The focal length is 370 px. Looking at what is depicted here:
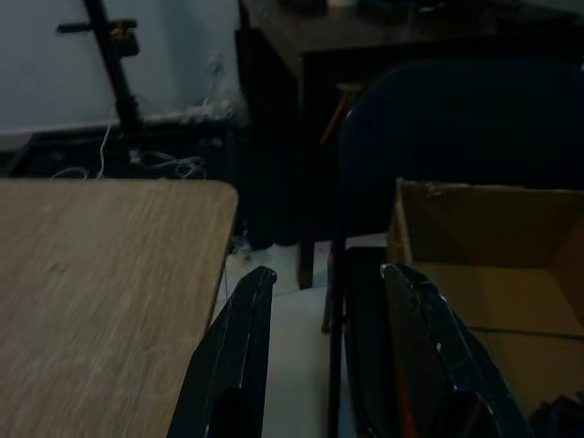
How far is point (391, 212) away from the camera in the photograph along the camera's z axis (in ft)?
1.970

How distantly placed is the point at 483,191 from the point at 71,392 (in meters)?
0.563

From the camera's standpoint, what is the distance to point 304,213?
0.931 m

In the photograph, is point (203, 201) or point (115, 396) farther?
point (203, 201)

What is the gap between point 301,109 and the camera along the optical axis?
2.489 ft

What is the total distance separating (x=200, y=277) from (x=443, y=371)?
0.208 meters

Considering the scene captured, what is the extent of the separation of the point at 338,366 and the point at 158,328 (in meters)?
0.486

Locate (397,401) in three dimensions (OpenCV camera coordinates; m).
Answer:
(0.137, 0.245, 0.499)

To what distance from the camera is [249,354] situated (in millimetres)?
73

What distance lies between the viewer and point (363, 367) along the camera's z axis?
1.772 ft

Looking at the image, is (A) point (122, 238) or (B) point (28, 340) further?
(A) point (122, 238)

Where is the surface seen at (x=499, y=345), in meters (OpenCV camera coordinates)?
(0.304, 0.188, 0.552)

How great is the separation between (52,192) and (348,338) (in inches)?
17.80

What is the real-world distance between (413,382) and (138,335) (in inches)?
7.50

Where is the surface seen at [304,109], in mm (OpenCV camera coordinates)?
(19, -220, 751)

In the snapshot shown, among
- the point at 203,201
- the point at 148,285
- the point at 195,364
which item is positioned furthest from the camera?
the point at 203,201

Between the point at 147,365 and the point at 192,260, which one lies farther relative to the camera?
the point at 192,260

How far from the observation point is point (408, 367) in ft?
0.287

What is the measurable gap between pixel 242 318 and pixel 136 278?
20.4 cm

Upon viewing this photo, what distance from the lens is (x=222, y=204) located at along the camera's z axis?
0.314 metres

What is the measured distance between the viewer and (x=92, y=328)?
0.231 meters

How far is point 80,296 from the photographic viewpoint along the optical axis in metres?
0.251

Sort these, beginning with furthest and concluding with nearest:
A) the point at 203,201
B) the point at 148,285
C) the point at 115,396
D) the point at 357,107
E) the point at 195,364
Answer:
the point at 357,107, the point at 203,201, the point at 148,285, the point at 115,396, the point at 195,364
